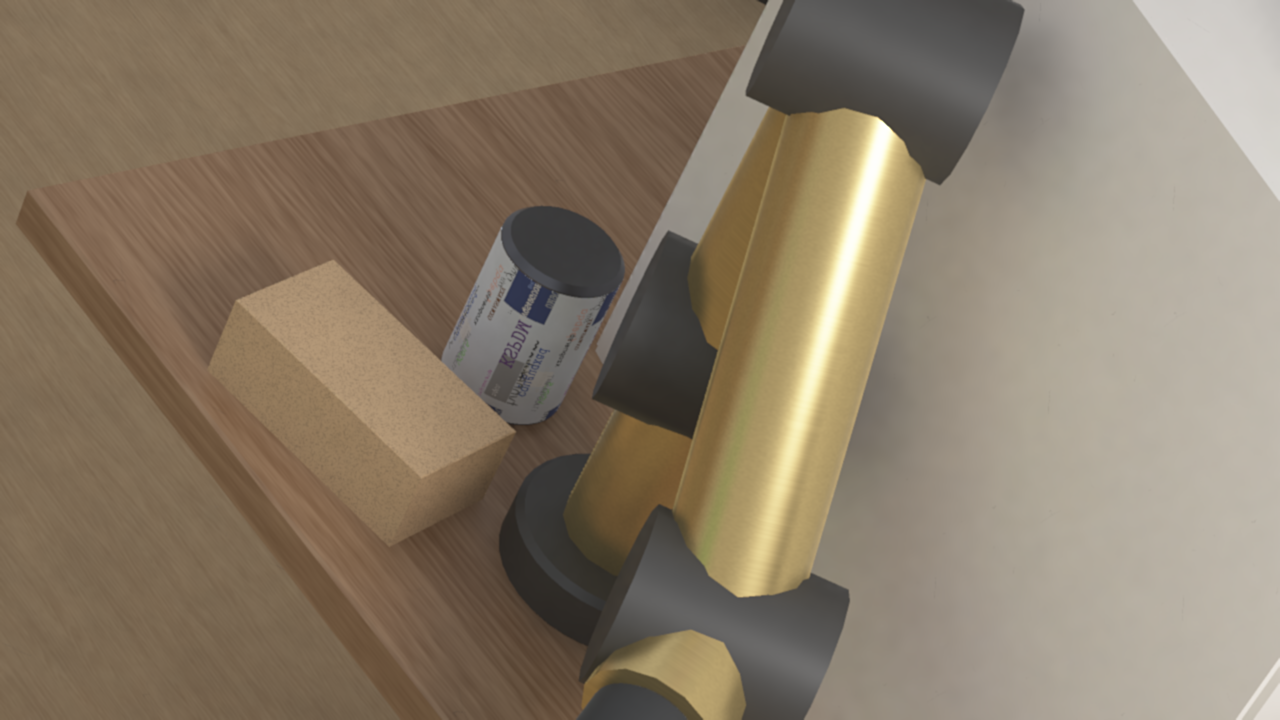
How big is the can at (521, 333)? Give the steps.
Real size ≈ 11.9 cm
Endpoints: (487, 403), (581, 215)
Apparent size = √((581 - 487)² + (403 - 215)²) = 210 px
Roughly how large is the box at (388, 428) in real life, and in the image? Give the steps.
Real size ≈ 16.8 cm
Endpoints: (247, 296), (470, 505)
Apparent size = √((470 - 247)² + (505 - 296)²) = 306 px
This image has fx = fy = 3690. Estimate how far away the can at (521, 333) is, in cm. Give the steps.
Distance from the camera = focal length · real size / apparent size = 3690 · 11.9 / 210 = 209.1 cm
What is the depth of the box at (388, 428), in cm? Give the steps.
Distance from the camera = focal length · real size / apparent size = 3690 · 16.8 / 306 = 202.6 cm
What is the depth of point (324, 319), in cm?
203.0
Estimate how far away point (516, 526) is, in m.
2.006
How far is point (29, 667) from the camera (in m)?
2.755
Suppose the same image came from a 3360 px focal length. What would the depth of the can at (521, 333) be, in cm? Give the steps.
Distance from the camera = focal length · real size / apparent size = 3360 · 11.9 / 210 = 190.4 cm
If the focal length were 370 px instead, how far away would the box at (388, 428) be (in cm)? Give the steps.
Distance from the camera = focal length · real size / apparent size = 370 · 16.8 / 306 = 20.3 cm
